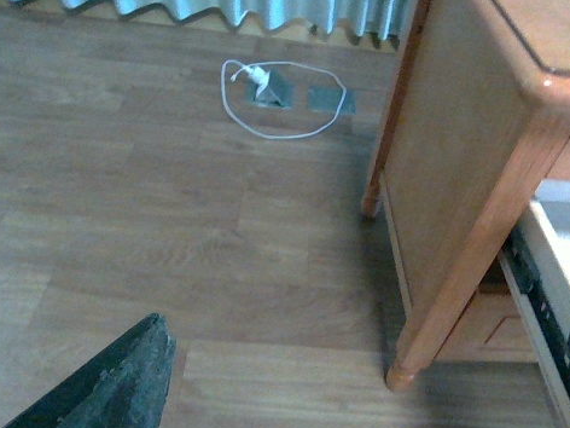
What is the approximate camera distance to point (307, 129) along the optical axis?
3.795 feet

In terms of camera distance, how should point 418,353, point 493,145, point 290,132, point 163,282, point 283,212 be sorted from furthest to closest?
point 290,132 > point 283,212 > point 163,282 > point 418,353 > point 493,145

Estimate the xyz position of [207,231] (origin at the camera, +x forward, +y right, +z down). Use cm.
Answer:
(89.4, -14.1, 3.3)

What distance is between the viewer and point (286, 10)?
4.803ft

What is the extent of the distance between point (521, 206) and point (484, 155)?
53mm

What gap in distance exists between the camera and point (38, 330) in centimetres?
72.7

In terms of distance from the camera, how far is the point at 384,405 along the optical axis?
0.67 m

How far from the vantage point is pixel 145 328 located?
9.1cm

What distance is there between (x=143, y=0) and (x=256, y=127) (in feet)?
2.07

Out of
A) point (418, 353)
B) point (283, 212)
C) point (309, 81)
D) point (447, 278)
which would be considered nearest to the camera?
point (447, 278)

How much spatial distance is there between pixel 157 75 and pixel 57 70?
239mm

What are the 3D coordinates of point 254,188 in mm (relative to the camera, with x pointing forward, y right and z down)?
(989, -61, -52)

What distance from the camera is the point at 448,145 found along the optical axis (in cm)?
50.0

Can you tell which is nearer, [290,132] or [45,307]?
[45,307]

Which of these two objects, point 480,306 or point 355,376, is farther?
point 355,376

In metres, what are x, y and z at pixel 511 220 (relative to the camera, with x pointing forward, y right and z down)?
(0.406, 0.197, 0.006)

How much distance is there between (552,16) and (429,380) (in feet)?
1.70

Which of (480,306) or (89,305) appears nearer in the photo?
(480,306)

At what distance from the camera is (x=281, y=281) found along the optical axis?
32.41 inches

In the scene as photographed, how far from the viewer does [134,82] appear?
1231 mm

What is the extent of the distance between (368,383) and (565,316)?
396mm

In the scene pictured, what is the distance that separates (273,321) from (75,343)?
0.29 meters

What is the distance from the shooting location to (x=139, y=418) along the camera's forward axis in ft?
0.29
